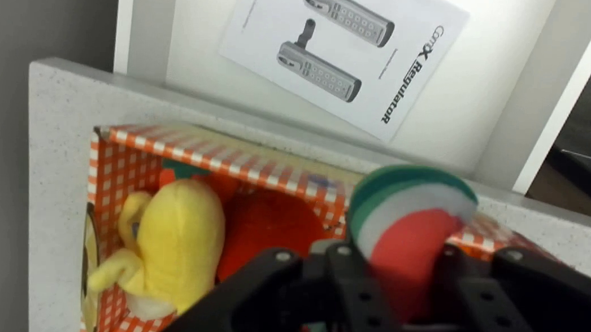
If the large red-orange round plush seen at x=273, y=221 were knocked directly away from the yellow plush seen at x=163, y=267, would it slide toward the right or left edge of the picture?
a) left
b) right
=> b)
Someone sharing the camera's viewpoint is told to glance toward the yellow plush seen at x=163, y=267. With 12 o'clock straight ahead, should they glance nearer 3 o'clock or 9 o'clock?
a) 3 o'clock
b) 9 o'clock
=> b)
